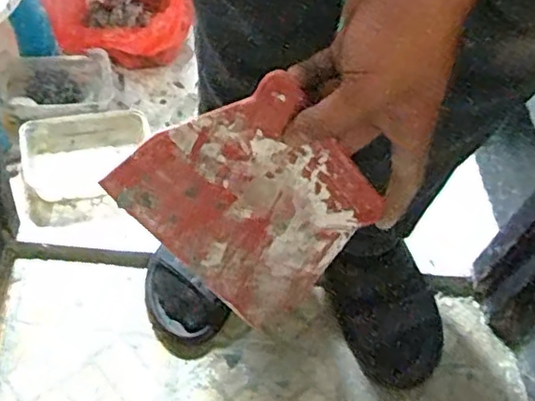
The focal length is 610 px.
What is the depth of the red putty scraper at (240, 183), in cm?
40.7
